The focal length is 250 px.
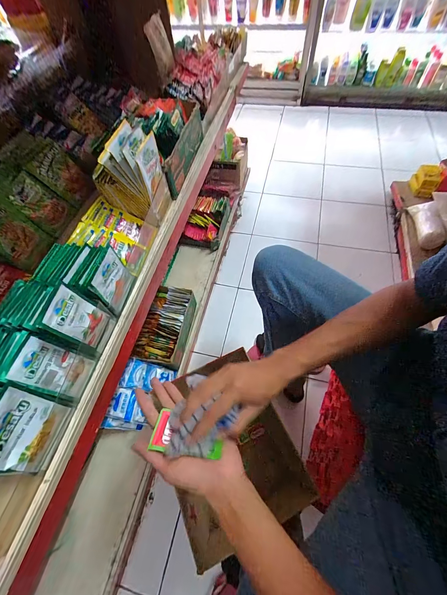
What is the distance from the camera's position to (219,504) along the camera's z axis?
297 mm

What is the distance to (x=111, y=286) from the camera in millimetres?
406

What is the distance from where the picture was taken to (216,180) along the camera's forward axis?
1103 millimetres

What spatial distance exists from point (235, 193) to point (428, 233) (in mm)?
772

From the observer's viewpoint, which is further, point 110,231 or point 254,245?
point 254,245

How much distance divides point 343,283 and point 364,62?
1820mm

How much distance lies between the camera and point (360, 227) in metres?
1.308

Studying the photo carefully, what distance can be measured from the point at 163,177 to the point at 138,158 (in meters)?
0.093

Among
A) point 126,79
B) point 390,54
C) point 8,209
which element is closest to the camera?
point 8,209

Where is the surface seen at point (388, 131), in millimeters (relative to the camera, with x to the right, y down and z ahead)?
(1005, -1007, 1542)

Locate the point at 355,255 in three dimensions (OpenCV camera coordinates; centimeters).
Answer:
(56.8, -18.1, 109.0)

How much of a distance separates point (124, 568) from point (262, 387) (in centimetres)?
68.8

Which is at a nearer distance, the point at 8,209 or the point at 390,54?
the point at 8,209

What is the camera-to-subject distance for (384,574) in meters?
0.293

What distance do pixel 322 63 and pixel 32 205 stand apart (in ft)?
5.977

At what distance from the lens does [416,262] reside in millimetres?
931

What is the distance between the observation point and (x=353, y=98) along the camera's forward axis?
1.561 metres

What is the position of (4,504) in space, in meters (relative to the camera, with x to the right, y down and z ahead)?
(-0.285, 0.270, 0.330)

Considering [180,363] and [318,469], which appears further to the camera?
[180,363]

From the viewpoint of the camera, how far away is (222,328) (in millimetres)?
1099

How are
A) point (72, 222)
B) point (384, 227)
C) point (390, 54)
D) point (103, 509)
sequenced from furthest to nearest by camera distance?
point (390, 54) → point (384, 227) → point (103, 509) → point (72, 222)

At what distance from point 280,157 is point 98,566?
7.260ft

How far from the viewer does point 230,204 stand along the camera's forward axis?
43.77 inches
